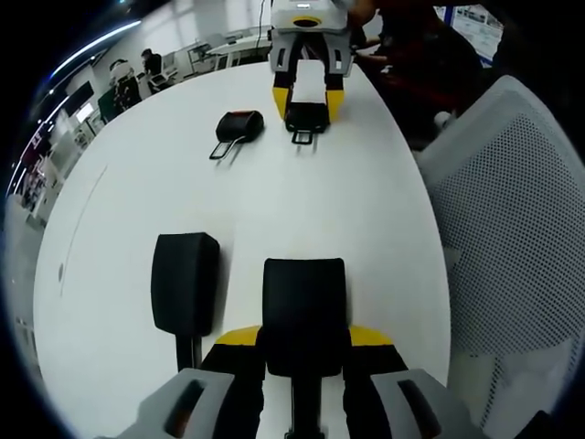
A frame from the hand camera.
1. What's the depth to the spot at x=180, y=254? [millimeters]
124 mm
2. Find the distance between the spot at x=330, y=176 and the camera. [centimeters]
18.8 cm
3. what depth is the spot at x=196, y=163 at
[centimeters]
20.7 cm
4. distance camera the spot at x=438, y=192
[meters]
0.178 m
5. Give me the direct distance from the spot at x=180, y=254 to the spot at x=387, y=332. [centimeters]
16.8 cm
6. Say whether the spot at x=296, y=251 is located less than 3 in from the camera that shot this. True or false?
false
